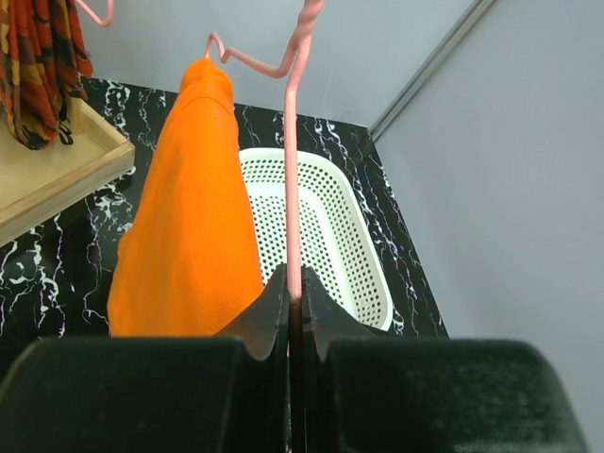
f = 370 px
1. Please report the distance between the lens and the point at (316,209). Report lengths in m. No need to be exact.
Around 0.73 meters.
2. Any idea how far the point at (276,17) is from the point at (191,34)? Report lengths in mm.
It's about 154 millimeters.
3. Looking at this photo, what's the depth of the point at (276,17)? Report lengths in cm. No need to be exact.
Roughly 65 centimeters.
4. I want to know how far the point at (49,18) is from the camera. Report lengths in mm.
It's about 352 millimeters away.
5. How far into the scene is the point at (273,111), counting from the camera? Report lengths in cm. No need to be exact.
Looks like 84 centimeters.
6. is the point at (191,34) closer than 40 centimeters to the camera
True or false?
false
